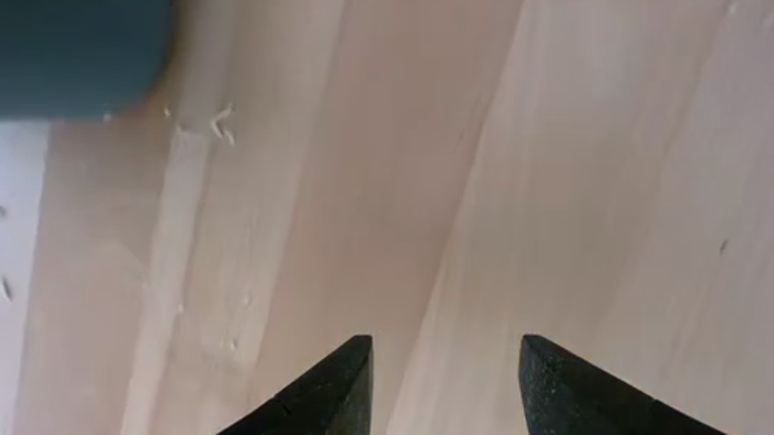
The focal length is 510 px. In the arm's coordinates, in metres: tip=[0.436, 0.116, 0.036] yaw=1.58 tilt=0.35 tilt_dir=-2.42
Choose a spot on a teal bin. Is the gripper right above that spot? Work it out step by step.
Teal bin: at (22, 44)
Going straight down, the gripper lands at: (465, 317)
Gap right in the picture ≈ -0.088 m
Gap up in the picture ≈ 0.068 m
Picture right, in the arm's axes = (cos(yaw), sin(yaw)) = (cos(1.58), sin(1.58)) = (-0.009, 1.000)
Picture up, in the arm's axes = (-sin(yaw), cos(yaw)) = (-1.000, -0.009)
Move = gap right * picture right + gap up * picture up = -0.088 * (-0.009, 1.000) + 0.068 * (-1.000, -0.009) = (-0.067, -0.089) m
New position = tip + move = (0.436, 0.116) + (-0.067, -0.089) = (0.369, 0.027) m
Distance to move = sqrt((-0.067)^2 + (-0.089)^2) = 0.111 m
Lined up (within 0.02 m)? 0.111 >= 0.02, so no
